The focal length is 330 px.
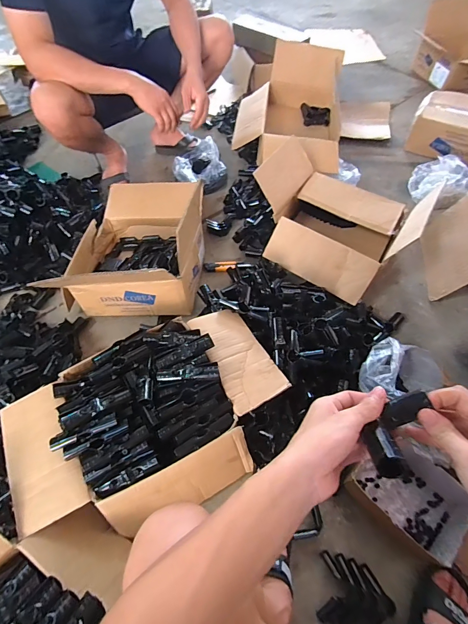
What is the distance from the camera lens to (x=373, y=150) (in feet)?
4.896

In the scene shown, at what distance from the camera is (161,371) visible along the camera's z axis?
70.4cm

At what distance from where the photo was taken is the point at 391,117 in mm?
1645

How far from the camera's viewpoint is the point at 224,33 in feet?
3.813

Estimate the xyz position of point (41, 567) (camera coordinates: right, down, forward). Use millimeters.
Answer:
(-327, 432, 566)

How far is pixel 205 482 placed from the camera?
704 mm

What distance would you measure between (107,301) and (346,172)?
94.1cm

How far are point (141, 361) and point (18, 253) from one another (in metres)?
0.601

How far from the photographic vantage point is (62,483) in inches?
24.61

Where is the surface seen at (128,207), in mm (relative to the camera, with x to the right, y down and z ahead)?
(-343, -341, 1085)

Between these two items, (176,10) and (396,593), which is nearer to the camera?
(396,593)

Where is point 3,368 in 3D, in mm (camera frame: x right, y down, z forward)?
(-560, 139, 812)

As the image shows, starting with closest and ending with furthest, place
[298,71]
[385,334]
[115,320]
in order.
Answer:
1. [385,334]
2. [115,320]
3. [298,71]

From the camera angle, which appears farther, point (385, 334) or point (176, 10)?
point (176, 10)

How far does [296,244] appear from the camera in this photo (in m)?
0.972

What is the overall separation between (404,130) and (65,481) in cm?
177.7

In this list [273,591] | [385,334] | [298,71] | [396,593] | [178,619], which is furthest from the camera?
[298,71]

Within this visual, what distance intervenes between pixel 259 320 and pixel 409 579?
1.950 feet

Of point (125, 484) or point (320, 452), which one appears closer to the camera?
point (320, 452)

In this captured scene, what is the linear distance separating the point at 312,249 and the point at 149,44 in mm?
923

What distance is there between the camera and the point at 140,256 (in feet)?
3.333

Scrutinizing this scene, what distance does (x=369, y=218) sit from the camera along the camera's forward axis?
40.59 inches

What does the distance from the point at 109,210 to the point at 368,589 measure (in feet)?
3.760
